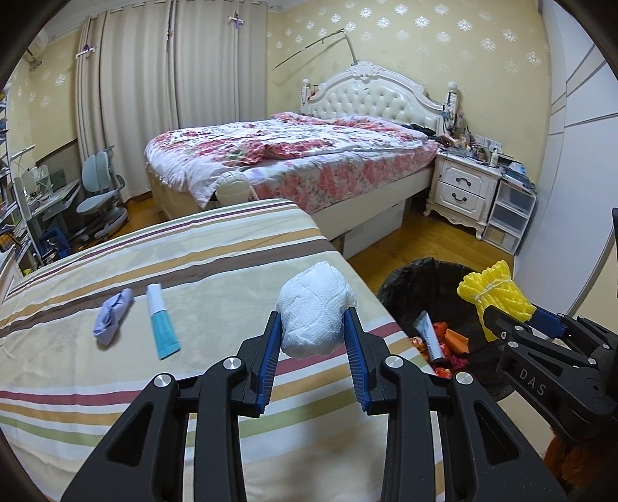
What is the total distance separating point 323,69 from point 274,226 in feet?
9.578

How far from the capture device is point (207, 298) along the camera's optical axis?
0.222 meters

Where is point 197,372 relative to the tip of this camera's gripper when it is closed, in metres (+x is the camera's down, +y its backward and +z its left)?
(0.054, -0.026, 0.090)

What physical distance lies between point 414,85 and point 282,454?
8.075 feet

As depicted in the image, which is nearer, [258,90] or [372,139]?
[372,139]

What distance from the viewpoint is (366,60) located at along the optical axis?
5.898ft

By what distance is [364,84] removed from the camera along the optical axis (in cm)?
191.4

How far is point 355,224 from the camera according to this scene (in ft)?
3.698

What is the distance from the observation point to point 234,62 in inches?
82.40

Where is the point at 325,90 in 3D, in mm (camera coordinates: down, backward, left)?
(-1985, -2267, -154)

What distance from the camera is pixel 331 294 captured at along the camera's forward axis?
0.380 feet

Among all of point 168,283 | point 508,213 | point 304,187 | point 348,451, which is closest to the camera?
point 348,451

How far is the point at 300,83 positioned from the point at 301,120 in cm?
105.1

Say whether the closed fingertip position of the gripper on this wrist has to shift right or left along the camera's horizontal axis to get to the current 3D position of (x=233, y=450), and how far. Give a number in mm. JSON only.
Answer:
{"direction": "left", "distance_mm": 19}

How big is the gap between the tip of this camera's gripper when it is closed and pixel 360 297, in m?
0.114

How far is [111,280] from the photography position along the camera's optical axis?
237 millimetres

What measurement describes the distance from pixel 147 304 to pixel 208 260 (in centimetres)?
9.5

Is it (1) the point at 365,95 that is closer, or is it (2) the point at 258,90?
(1) the point at 365,95

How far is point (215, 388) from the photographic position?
0.060 m

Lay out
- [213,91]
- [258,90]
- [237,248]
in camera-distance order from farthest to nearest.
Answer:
[258,90] → [213,91] → [237,248]

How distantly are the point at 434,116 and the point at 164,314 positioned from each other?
90.84 inches

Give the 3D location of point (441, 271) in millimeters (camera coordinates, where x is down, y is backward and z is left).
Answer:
(21, -384, -234)

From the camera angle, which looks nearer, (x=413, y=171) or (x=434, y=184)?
(x=413, y=171)

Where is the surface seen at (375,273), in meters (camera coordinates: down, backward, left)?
(0.072, -1.234, -0.335)

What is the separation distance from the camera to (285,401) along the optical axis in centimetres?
14.4

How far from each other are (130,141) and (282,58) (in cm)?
222.6

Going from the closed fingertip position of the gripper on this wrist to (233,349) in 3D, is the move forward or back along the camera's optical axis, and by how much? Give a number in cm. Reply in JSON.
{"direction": "forward", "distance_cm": 4.7}
